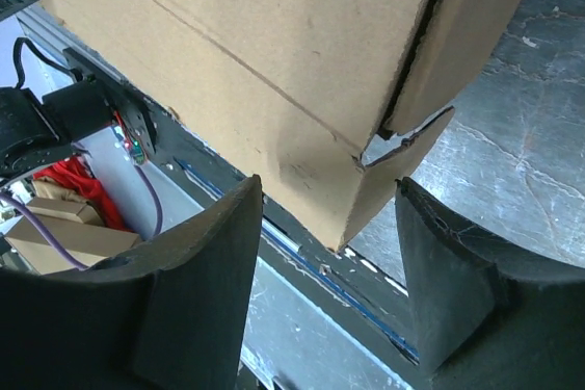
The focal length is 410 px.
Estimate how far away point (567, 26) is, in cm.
13.2
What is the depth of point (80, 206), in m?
0.830
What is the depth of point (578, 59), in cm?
13.5
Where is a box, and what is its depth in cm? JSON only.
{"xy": [65, 210], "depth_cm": 82.2}
